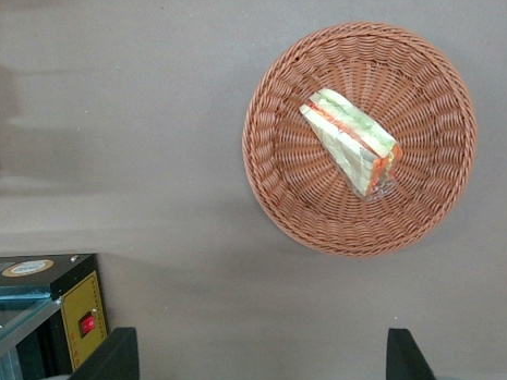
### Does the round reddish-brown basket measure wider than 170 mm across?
yes

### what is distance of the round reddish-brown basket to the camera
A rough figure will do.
Around 565 mm.

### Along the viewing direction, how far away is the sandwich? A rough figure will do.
I'd estimate 478 mm.

